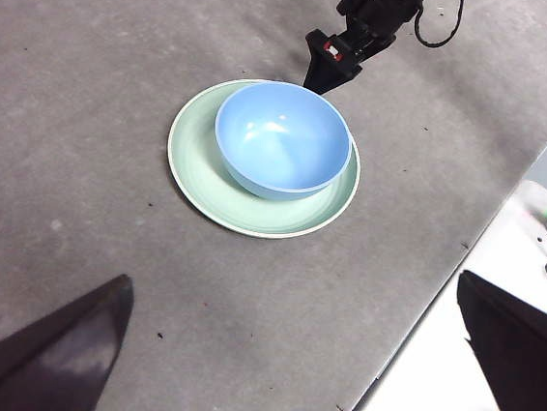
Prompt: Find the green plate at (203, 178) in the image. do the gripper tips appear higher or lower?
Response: Lower.

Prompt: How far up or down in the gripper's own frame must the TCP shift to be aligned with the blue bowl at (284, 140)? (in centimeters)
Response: Down by 5.8 centimeters.

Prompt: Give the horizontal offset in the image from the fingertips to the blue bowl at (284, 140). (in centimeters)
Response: Left by 1.5 centimeters.

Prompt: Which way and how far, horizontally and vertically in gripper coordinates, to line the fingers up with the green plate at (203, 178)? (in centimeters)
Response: Left by 9.4 centimeters / down by 8.1 centimeters.

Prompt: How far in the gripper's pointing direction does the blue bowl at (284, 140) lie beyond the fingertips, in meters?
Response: Approximately 0.363 meters.

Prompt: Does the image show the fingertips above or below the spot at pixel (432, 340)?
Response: Above.

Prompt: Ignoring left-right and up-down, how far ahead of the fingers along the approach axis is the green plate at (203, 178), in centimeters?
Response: Approximately 30.4 centimeters.

